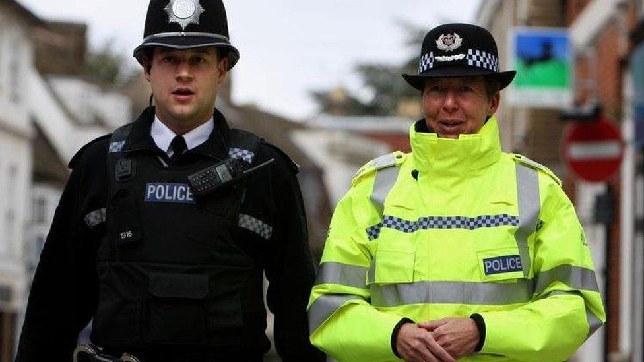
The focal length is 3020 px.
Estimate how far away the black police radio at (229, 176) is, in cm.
1171.7
